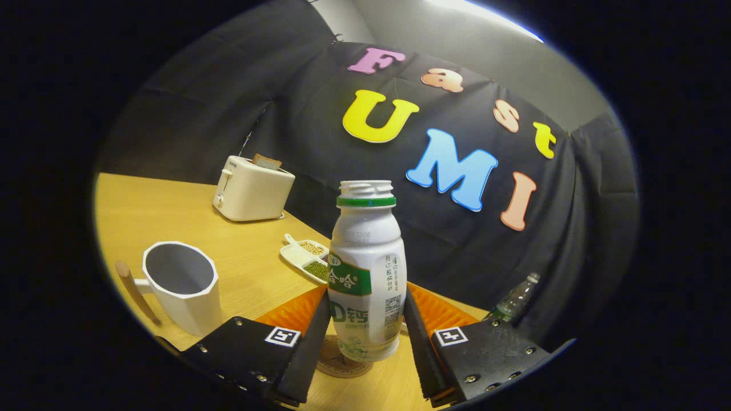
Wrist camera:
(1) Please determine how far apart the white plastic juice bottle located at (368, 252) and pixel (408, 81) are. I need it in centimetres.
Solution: 113.4
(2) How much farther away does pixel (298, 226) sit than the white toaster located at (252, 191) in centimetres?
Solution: 19.4
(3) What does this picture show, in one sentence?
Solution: A gripper holds a white and green bottle above a wooden table with a mug and a toaster, in front of a black cloth with colourful letters.
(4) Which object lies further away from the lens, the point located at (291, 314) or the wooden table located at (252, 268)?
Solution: wooden table
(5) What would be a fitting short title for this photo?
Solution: Gripper Holding a White Bottle
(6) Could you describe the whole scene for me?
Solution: A two-fingered gripper holds a white bottle with a green label over a wooden table. A white mug, a cream toaster and a small divided dish sit on the table, and a clear bottle is off to the right. Behind them, colourful letters spelling "Fast UMI" hang on a black cloth.
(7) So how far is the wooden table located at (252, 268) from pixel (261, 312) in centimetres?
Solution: 12.3
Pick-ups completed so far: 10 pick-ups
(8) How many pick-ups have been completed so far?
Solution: 10 pick-ups
